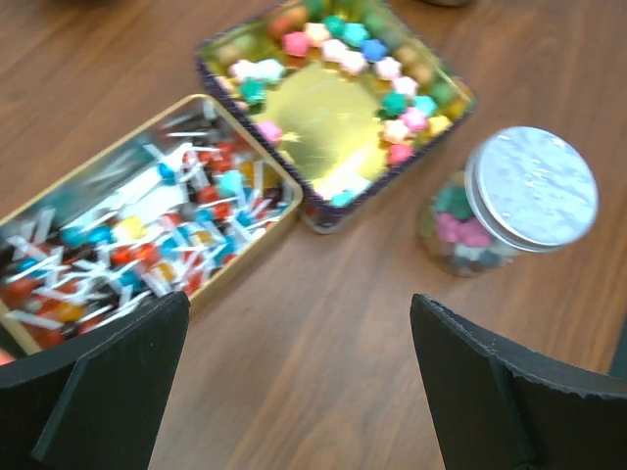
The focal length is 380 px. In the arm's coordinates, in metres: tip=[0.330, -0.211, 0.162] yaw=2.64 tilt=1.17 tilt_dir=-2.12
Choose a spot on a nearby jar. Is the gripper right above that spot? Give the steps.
Nearby jar: pixel (524, 191)
Spot straight below the gripper: (285, 332)
Gap right in the picture ≈ 0.146 m
Gap up in the picture ≈ 0.081 m
Picture right, in the arm's axes = (cos(yaw), sin(yaw)) = (cos(2.64), sin(2.64)) = (-0.877, 0.481)
Picture up, in the arm's axes = (-sin(yaw), cos(yaw)) = (-0.481, -0.877)
Move = gap right × picture right + gap up × picture up = 0.146 × (-0.877, 0.481) + 0.081 × (-0.481, -0.877) = (-0.167, -0.001) m
Goal = tip + move = (0.330, -0.211) + (-0.167, -0.001) = (0.163, -0.212) m
Distance to move = √((-0.167)² + (-0.001)²) = 0.167 m
Lined up (within 0.02 m)? 0.167 ≥ 0.02, so no
